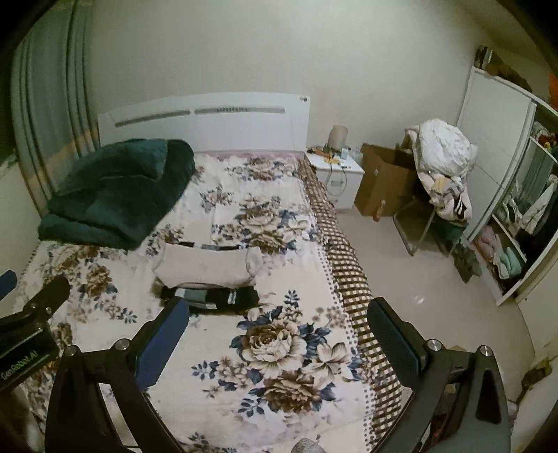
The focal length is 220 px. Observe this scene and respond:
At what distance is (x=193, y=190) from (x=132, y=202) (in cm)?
38.6

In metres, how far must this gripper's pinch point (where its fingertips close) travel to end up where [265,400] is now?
0.512

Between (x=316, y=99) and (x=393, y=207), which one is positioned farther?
(x=393, y=207)

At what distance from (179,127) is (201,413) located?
5.604 ft

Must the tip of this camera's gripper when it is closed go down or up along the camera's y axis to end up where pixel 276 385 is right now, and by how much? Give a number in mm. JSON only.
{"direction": "down", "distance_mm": 369}

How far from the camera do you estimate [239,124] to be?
143.3cm

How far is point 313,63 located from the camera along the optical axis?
3.890ft

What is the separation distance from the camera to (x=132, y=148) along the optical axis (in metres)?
0.908

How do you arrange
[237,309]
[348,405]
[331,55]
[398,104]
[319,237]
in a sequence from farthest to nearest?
[398,104]
[331,55]
[319,237]
[237,309]
[348,405]

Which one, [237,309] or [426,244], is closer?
[237,309]

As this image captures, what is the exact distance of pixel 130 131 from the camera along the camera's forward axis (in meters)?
1.276

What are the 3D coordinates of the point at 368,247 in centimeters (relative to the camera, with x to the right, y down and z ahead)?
(72.4, 8.9, 159.3)

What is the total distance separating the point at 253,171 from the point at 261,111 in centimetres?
54.2

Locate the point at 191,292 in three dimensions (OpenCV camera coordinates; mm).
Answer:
(-254, 165, 583)

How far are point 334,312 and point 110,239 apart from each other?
3.064ft

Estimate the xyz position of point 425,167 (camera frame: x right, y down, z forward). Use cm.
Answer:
(109.4, -51.4, 124.7)

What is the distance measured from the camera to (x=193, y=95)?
1233 mm

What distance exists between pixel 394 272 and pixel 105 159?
2.028 meters

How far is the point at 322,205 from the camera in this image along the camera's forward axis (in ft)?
3.623

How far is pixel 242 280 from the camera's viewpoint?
0.593m

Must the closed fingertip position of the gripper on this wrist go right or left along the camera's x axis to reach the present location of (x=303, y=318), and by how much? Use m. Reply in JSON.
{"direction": "right", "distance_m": 0.083}

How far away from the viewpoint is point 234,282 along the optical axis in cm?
59.0

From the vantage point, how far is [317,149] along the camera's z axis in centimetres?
168.1

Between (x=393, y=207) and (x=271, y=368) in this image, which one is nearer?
(x=271, y=368)

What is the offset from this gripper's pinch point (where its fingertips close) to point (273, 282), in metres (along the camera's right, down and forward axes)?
(-0.015, 0.122, 0.604)

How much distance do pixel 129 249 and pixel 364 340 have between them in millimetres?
962

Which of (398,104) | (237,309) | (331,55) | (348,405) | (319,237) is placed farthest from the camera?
(398,104)
